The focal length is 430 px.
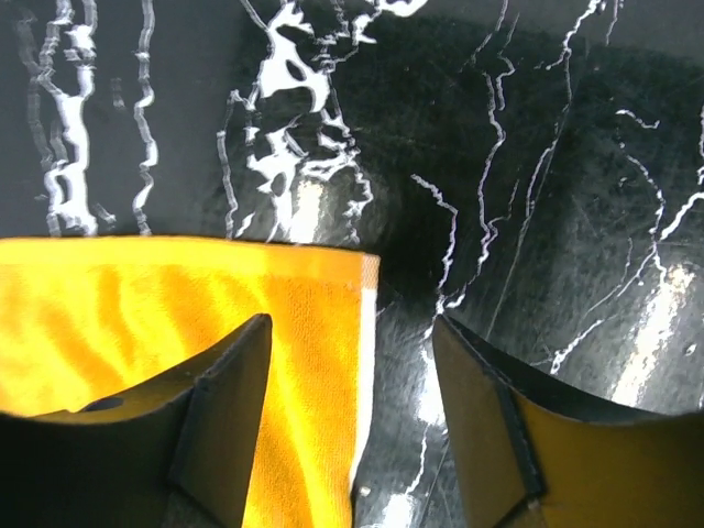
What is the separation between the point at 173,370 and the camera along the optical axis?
0.314ft

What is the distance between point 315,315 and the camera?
180 mm

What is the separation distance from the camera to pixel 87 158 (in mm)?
190

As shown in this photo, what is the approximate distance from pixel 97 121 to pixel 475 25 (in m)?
0.158

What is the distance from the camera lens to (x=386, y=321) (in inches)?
6.98

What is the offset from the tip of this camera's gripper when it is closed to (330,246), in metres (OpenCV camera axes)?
(-0.009, -0.028, 0.025)

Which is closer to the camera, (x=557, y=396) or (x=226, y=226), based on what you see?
(x=557, y=396)

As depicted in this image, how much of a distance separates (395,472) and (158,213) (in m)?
0.157

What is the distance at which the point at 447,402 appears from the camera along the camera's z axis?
0.421 ft

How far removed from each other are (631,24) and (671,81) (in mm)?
22

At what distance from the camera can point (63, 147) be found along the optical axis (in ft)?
0.629

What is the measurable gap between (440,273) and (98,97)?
161 mm

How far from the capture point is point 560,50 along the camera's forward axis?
13.9 centimetres

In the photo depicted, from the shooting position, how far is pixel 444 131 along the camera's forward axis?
15.3 centimetres

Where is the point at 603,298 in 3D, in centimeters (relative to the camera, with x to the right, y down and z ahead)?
(9.0, 1.1, 15.5)

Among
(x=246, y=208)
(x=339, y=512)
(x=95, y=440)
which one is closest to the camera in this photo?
(x=95, y=440)

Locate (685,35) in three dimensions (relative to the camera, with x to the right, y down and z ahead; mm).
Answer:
(101, -71, 130)

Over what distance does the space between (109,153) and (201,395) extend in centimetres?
15.0

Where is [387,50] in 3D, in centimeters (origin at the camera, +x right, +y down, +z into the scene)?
(1.1, -7.7, 15.1)

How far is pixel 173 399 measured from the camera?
3.02 inches

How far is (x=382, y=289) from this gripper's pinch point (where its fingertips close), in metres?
0.030

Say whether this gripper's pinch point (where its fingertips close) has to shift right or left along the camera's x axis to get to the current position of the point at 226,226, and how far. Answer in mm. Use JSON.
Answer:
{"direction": "left", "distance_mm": 53}

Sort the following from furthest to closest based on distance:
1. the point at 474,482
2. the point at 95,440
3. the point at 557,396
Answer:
the point at 474,482
the point at 557,396
the point at 95,440

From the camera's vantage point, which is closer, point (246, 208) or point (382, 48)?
point (382, 48)

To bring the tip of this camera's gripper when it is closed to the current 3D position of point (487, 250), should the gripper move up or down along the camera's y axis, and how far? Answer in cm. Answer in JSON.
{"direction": "up", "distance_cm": 2.6}

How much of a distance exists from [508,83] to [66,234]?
0.669 ft
